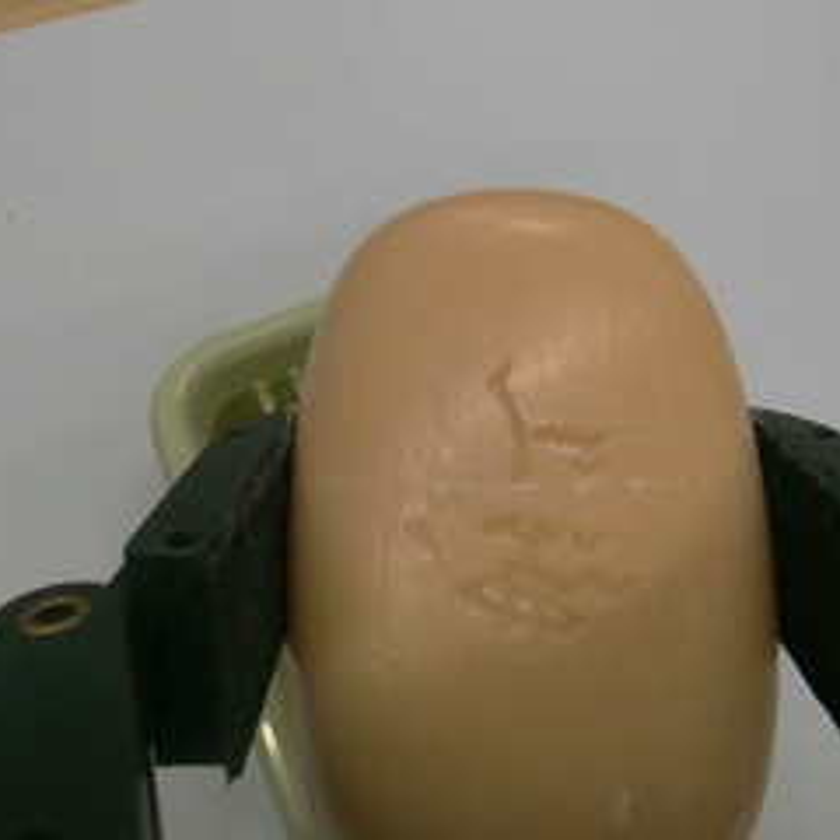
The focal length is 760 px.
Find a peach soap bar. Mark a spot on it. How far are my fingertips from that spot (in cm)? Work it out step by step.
Where the fingertips would meet: pixel (506, 470), depth ≈ 11.4 cm
Peach soap bar: pixel (537, 610), depth ≈ 7.4 cm
Ahead = object depth - fingertip depth = 7.4 - 11.4 = -4.0 cm
Right of the fingertips ≈ 0.0 cm
Down from the fingertips ≈ 1.1 cm
Straight-line distance = sqrt(ahead^2 + right^2 + down^2) = sqrt((-4.0)^2 + 0.0^2 + 1.1^2) = 4.1 cm
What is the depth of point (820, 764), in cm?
15.9
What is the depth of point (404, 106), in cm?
24.9
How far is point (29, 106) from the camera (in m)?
0.245
